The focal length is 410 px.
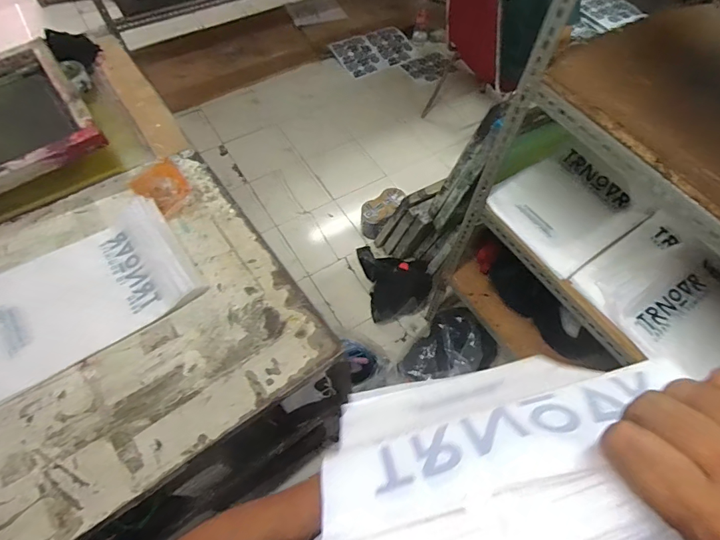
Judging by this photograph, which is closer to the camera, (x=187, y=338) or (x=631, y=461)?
(x=631, y=461)

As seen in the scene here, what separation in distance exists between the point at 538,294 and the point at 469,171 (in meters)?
0.411

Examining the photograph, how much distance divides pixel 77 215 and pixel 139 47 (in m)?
1.521

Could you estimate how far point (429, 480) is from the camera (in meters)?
0.223

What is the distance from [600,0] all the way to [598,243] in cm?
197.7

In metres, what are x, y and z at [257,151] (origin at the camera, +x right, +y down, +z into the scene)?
(-0.495, -0.583, 2.077)

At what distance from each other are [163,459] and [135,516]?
30.1 centimetres

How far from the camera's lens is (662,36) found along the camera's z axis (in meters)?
0.781

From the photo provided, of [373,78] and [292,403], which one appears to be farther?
[373,78]

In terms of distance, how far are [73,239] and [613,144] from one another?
995 mm

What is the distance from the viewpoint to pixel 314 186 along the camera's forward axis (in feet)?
6.583

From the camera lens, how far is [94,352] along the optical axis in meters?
0.738

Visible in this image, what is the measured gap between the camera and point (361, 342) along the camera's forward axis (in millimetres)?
1432

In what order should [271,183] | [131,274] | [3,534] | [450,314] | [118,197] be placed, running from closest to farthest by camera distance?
[3,534]
[131,274]
[118,197]
[450,314]
[271,183]

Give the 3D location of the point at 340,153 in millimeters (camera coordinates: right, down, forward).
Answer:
(-89, -593, 2119)

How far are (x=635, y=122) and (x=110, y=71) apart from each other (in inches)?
47.02

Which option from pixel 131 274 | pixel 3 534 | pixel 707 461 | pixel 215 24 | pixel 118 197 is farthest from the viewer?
pixel 215 24

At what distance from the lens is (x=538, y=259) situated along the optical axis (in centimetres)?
89.0

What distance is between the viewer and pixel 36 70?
3.346 ft

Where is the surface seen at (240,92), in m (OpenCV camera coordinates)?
(-0.636, -0.958, 2.281)

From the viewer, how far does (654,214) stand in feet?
2.971

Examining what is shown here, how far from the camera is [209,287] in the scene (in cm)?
81.0

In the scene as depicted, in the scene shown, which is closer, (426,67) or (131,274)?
(131,274)
